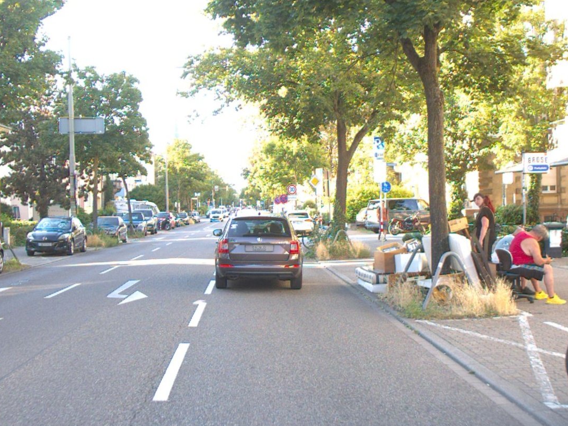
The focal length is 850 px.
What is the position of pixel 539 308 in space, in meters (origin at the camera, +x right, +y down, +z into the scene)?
(3.77, 1.34, 12.61)

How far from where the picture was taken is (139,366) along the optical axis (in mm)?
8336

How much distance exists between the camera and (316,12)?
44.1 ft

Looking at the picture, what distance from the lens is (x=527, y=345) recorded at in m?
9.58

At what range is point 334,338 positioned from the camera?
10.4 metres

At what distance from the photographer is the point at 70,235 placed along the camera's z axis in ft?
108

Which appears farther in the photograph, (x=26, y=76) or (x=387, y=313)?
(x=26, y=76)

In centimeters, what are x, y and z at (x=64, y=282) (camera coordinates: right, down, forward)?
(-503, 152, 1937)

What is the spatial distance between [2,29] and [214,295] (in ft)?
41.1

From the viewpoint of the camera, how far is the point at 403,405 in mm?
6817

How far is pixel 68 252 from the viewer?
33.0 m

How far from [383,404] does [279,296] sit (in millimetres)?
8463

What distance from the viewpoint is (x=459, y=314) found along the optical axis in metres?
12.1

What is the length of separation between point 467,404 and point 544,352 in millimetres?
2539

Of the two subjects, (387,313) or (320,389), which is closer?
(320,389)

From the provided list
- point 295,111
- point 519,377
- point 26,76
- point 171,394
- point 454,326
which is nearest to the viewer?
point 171,394

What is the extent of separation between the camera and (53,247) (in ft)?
107

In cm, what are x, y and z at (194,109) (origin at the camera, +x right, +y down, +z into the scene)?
(-333, -366, 3147)

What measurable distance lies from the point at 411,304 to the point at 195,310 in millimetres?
3301

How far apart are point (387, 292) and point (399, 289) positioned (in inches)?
31.2

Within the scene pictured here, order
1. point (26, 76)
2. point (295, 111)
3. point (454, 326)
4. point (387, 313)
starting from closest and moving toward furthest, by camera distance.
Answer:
1. point (454, 326)
2. point (387, 313)
3. point (26, 76)
4. point (295, 111)

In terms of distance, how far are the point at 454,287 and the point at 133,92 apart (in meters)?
31.6
